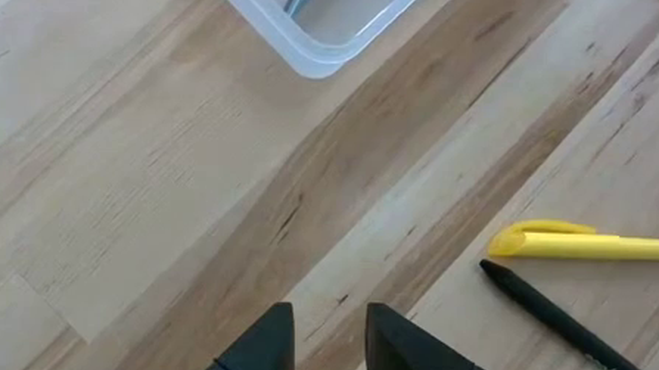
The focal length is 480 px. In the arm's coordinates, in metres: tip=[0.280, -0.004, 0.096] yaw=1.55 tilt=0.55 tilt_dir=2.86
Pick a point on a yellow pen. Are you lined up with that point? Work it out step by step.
Yellow pen: pixel (622, 242)
Where the gripper would land: (281, 332)
Gap right in the image ~ 0.158 m
Gap up in the image ~ 0.040 m
Image right, in the arm's axes = (cos(yaw), sin(yaw)) = (cos(1.55), sin(1.55)) = (0.021, 1.000)
Image up, in the arm's axes = (-sin(yaw), cos(yaw)) = (-1.000, 0.021)
Move = gap right * image right + gap up * image up = 0.158 * (0.021, 1.000) + 0.040 * (-1.000, 0.021) = (-0.037, 0.159) m
Goal = tip + move = (0.280, -0.004) + (-0.037, 0.159) = (0.243, 0.155) m
Distance to move = sqrt((-0.037)**2 + 0.159**2) = 0.163 m
Lined up (within 0.02 m)? 0.163 >= 0.02, so no
